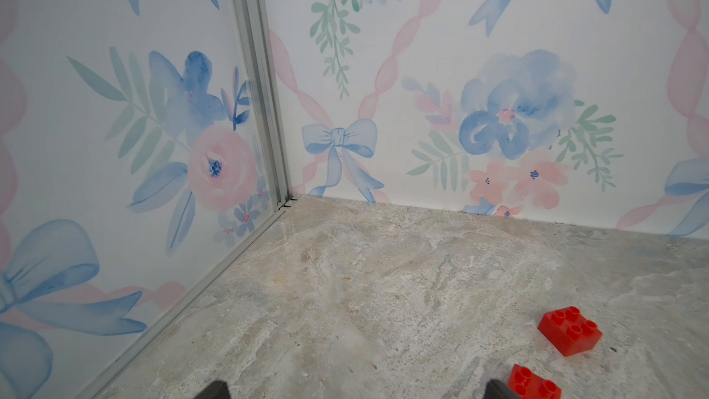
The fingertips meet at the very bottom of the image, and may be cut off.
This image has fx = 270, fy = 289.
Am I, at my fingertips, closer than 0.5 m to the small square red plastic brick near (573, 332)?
Yes.

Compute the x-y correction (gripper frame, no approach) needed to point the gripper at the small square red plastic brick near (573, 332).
0.183 m to the right and 0.080 m down.

